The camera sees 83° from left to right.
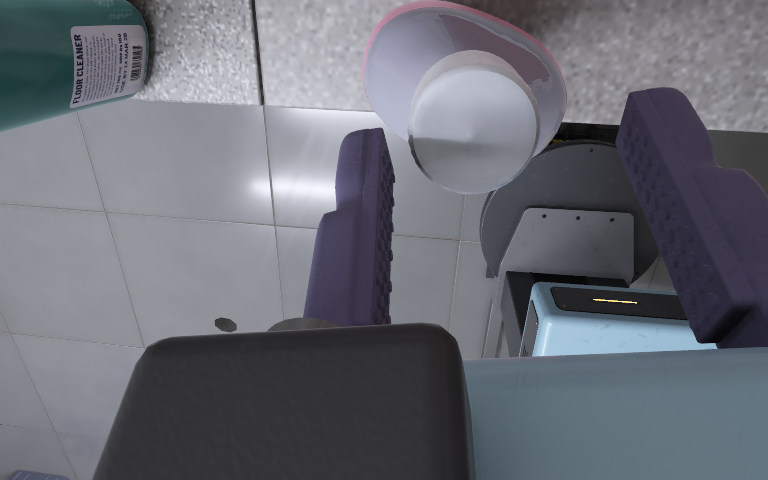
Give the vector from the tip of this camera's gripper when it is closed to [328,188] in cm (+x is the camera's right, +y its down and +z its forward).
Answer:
(-17.5, -13.6, 124.5)

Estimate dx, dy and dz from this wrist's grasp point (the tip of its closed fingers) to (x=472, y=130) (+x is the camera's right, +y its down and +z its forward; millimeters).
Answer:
(20, -3, -10)

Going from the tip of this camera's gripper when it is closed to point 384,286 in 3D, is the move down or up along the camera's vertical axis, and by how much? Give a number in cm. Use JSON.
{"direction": "down", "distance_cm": 3.4}

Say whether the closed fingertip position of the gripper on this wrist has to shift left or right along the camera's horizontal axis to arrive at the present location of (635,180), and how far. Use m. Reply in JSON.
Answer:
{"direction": "right", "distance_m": 0.056}

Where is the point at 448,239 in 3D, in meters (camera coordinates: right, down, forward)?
(0.205, -0.002, 1.389)

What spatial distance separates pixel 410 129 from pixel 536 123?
0.098 ft

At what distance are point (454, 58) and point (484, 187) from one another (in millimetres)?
36

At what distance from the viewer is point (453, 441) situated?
0.106ft

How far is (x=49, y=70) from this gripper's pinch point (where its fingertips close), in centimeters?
28.4

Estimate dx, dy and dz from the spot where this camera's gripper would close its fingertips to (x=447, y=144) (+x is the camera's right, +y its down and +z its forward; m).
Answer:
(0.014, 0.000, -0.007)

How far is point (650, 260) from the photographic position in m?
1.069

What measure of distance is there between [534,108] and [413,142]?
29 mm

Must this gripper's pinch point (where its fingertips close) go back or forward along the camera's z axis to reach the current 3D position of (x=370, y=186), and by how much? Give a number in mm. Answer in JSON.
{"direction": "back", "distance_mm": 18}

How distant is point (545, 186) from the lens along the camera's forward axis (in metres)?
1.019

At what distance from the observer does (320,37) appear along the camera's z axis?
357 millimetres

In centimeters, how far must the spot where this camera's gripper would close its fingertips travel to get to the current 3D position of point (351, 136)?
1.2

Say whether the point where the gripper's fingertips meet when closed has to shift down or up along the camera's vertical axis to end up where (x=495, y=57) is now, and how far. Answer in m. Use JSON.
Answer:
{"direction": "up", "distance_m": 0.025}

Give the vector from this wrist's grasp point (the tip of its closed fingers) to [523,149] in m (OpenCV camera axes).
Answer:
(0.032, 0.002, -0.009)

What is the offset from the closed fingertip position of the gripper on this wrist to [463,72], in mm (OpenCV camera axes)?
(16, -14, -16)

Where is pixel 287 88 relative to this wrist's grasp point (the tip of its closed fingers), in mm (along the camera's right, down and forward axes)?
(-85, -107, 263)
